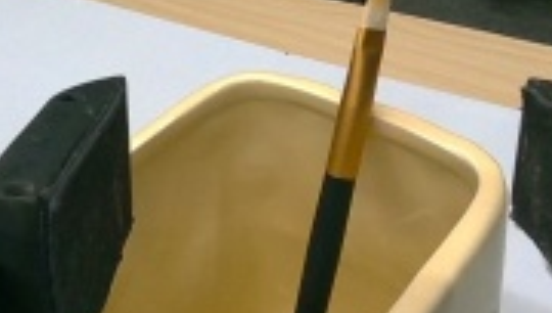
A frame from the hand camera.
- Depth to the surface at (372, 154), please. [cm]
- 16.2 cm
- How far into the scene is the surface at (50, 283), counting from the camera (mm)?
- 70 mm
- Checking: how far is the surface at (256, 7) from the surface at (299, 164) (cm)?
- 32.2 cm
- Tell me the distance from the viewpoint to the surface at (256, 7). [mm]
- 484 mm
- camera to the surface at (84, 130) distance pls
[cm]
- 8.2 cm
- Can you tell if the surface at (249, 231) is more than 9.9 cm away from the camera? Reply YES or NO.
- YES
